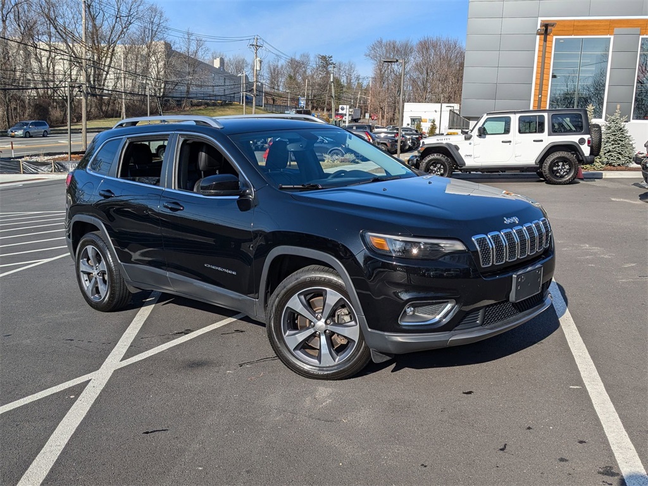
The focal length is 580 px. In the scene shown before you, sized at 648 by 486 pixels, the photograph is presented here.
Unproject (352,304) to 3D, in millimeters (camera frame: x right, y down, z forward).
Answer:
(182, 395, 3768)

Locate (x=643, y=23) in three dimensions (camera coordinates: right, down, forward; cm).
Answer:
(1408, -965, 2561)

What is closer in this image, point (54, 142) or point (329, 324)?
point (329, 324)

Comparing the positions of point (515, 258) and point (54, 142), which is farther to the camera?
point (54, 142)

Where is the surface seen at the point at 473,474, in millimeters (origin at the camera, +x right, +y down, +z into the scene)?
(756, 1171, 2938)

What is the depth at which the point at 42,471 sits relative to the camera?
310 centimetres

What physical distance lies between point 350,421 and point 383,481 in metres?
0.63

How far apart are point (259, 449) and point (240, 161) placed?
2.18m

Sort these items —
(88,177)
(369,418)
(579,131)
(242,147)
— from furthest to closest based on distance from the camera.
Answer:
(579,131), (88,177), (242,147), (369,418)

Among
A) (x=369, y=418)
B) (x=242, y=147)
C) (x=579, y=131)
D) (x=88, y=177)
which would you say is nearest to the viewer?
(x=369, y=418)

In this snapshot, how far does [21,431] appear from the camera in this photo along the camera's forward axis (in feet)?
11.6

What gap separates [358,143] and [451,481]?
3364 mm

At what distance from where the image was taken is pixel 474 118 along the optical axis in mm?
29984

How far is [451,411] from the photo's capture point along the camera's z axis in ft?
11.8

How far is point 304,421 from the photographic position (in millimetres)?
3533

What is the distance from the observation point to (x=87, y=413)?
3.71 metres

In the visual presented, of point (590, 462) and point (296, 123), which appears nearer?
point (590, 462)

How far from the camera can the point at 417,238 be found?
357 cm

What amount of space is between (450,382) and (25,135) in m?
59.9

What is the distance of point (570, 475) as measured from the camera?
9.53 ft

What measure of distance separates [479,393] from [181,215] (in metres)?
2.64

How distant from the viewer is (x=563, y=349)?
4.52 metres

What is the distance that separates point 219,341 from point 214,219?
1098 mm
